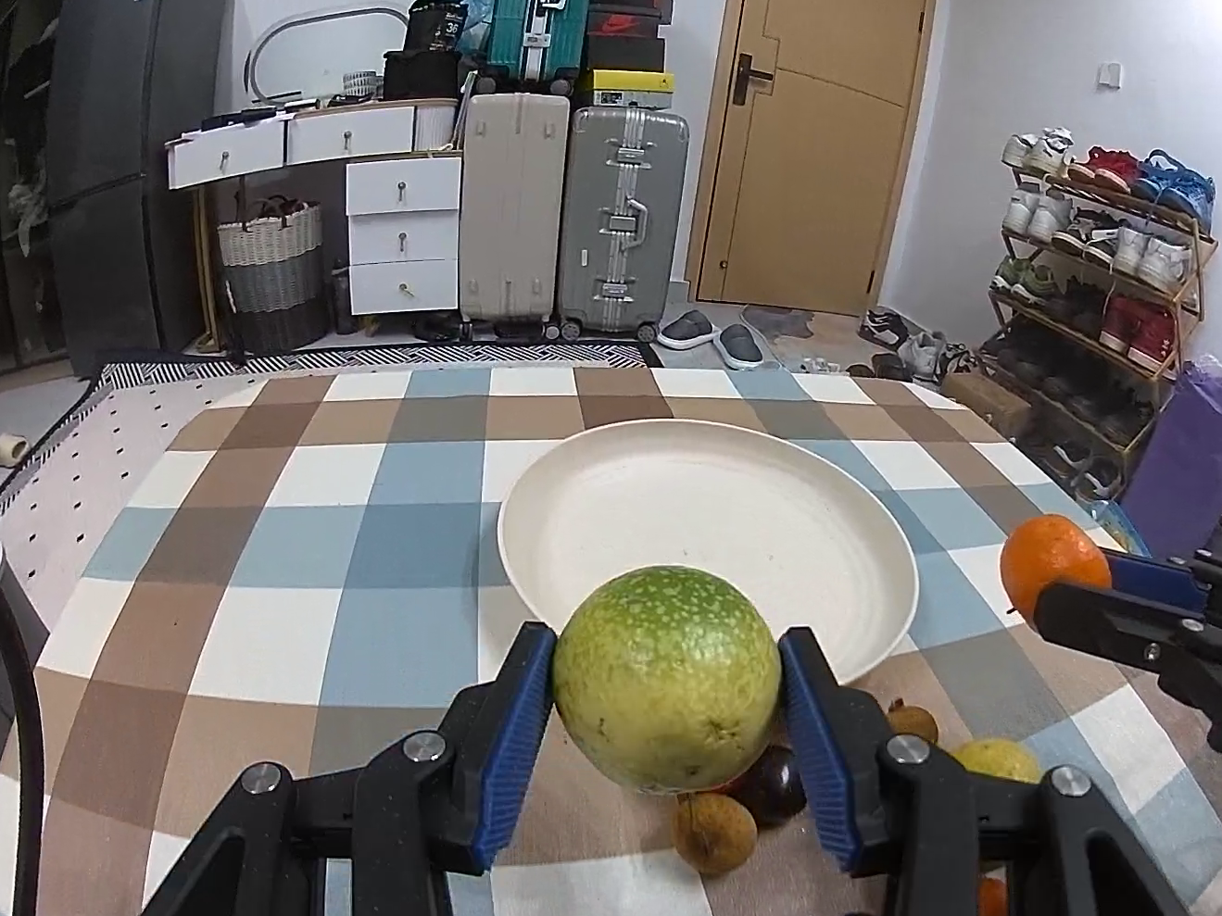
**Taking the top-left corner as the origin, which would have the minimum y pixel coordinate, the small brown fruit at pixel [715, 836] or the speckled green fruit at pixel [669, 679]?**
the speckled green fruit

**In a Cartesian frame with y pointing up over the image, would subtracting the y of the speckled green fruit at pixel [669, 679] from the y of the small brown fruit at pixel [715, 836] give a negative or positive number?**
negative

